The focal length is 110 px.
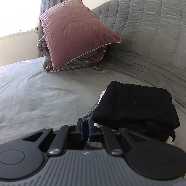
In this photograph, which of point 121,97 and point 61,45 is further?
point 61,45

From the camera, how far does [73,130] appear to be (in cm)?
9.6

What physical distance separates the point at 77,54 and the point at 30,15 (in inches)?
88.15

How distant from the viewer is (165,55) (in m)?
0.413

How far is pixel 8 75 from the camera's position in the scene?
0.619 metres

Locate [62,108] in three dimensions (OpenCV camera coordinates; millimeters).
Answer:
(-102, 51, 346)

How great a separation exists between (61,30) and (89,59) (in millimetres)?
315

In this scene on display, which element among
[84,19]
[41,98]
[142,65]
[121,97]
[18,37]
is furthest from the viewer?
[18,37]

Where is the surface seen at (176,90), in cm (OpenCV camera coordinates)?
(39.0, -1.1, 38.2)

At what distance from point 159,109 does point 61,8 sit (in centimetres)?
79.0

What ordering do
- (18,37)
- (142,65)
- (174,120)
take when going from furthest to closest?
(18,37)
(142,65)
(174,120)

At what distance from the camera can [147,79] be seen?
1.746 feet

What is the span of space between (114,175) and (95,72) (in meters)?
0.659

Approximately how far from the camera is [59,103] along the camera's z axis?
0.368 metres

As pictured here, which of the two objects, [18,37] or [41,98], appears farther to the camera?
[18,37]

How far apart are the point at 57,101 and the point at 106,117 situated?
24.5 centimetres

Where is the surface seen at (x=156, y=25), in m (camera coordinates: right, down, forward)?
(0.370, -0.382, 0.436)

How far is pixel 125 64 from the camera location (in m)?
0.673

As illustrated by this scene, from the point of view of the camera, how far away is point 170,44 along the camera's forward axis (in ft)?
1.248

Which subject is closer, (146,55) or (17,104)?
(17,104)

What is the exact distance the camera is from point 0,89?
0.439 m

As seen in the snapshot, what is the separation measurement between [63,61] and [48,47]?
0.139 meters

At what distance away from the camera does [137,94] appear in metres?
0.227
